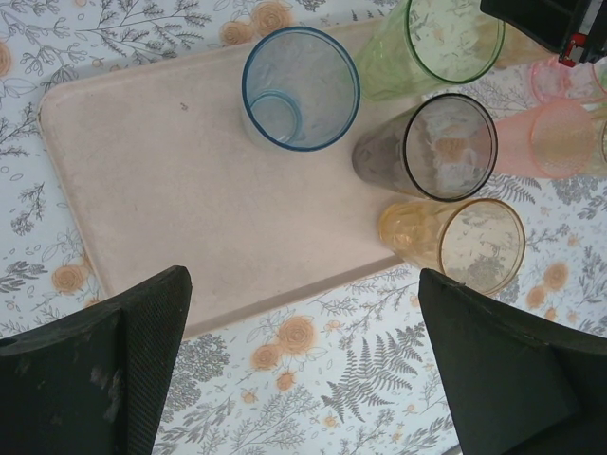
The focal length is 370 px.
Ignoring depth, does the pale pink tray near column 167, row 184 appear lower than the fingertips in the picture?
Nope
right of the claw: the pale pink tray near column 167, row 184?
Nope
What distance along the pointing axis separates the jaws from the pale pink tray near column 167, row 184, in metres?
0.190
